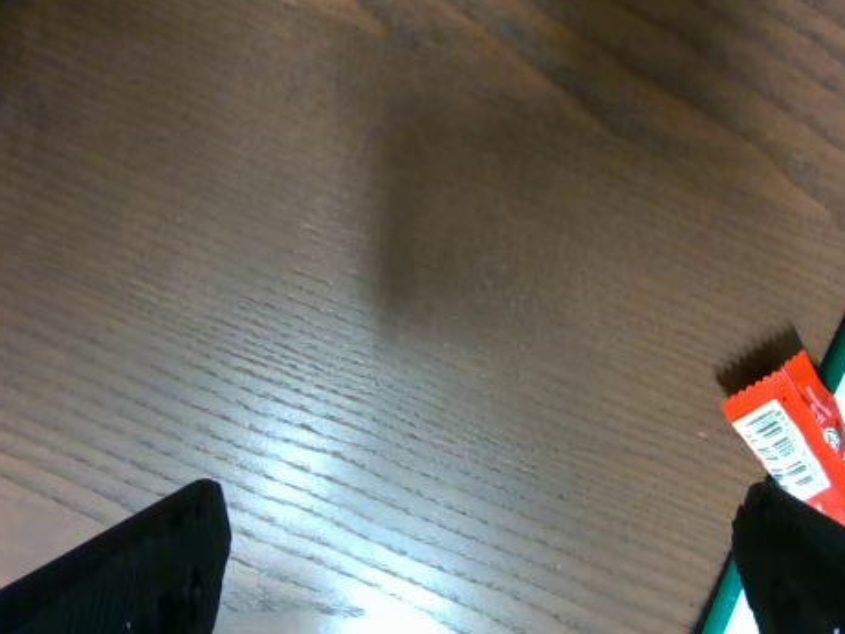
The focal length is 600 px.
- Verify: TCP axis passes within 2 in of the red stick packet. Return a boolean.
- false
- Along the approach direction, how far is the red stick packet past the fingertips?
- 3.3 in
